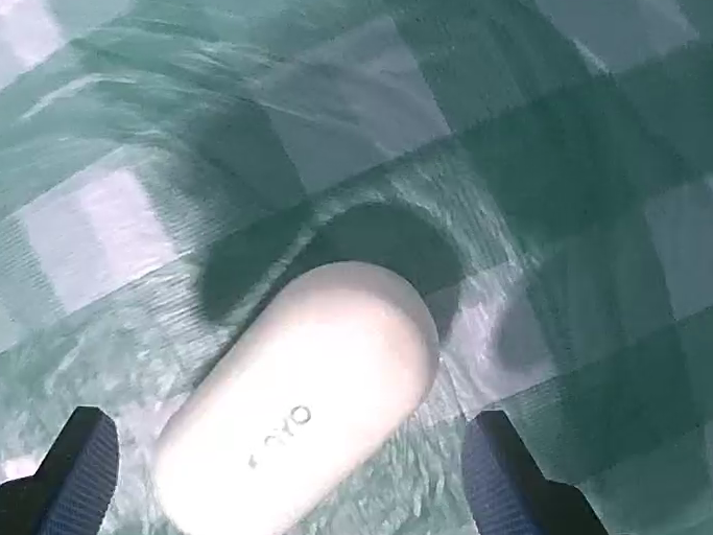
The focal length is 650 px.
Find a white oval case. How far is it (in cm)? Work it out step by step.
Location: (301, 404)
Edge pixels: (230, 349), (360, 467)
Span in the image = √((360 - 230)² + (467 - 349)²) = 176 px
Real span ≈ 3.5 cm
Distance from the camera = focal length × real span / span in the image = 650 × 3.5 / 176 = 12.9 cm
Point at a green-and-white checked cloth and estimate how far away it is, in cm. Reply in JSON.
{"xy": [682, 54], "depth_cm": 11.8}
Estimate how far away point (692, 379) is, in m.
0.131
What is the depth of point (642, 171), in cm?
12.5
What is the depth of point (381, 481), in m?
0.150
